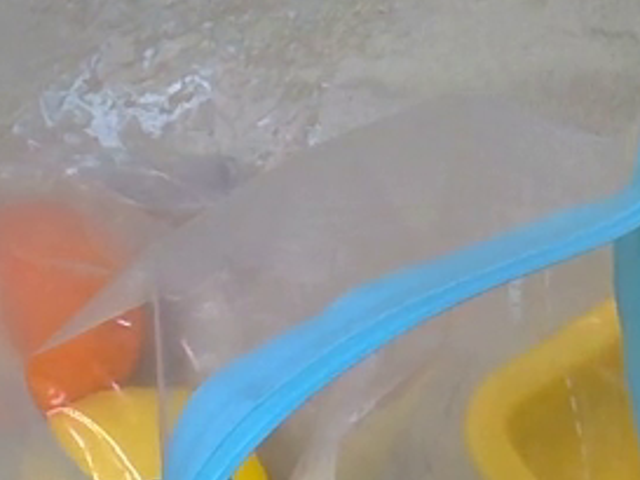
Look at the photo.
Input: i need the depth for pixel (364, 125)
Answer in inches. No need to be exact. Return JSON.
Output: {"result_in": 15}
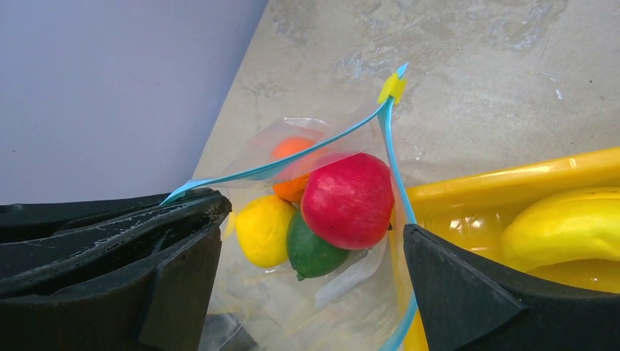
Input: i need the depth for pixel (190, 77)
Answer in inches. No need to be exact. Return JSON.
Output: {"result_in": 20}
